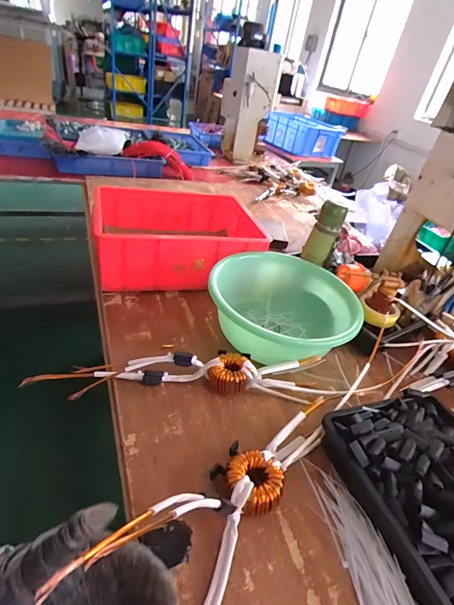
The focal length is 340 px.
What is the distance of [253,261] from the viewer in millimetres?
803

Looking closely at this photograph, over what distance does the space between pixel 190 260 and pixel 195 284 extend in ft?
0.225

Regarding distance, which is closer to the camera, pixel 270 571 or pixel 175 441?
pixel 270 571

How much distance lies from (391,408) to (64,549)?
49.6cm

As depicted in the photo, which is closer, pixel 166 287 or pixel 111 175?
pixel 166 287

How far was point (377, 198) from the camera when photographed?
1158 mm

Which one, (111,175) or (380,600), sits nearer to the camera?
(380,600)

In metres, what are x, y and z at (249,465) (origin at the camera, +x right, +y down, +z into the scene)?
(0.031, 0.224, 0.471)

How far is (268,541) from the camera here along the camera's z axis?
1.415ft

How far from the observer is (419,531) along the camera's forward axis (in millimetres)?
407

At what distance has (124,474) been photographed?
0.460 m

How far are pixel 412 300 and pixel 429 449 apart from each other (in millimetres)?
410

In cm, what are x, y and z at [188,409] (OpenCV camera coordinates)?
(-6.4, 17.5, 56.2)

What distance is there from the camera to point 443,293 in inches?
32.00

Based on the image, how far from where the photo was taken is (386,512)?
434mm

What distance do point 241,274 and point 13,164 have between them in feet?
3.226

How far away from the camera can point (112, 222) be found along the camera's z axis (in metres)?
0.952

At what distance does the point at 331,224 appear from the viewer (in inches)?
31.12

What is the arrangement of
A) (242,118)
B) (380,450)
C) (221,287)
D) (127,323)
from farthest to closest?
(242,118), (221,287), (127,323), (380,450)

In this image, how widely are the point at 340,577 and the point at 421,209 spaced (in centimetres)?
82.4

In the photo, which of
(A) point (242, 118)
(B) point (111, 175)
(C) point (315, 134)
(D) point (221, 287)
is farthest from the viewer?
(C) point (315, 134)

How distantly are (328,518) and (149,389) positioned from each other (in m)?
0.324

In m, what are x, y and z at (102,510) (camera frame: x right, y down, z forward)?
(-0.101, 0.170, 0.279)
